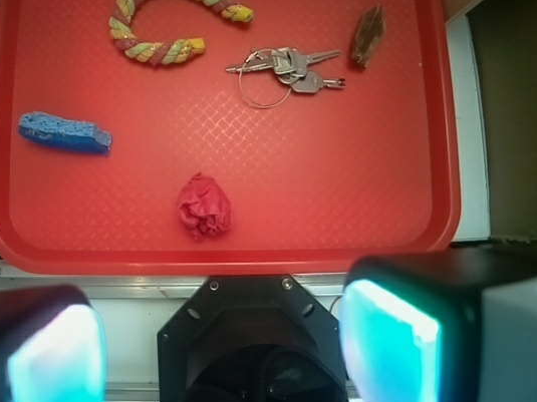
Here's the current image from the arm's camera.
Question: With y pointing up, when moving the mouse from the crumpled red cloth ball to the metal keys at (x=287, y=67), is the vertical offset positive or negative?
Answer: positive

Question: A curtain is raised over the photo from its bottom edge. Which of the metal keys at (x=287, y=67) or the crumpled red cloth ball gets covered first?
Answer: the crumpled red cloth ball

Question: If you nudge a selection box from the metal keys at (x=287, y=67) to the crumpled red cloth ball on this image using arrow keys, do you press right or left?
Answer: left

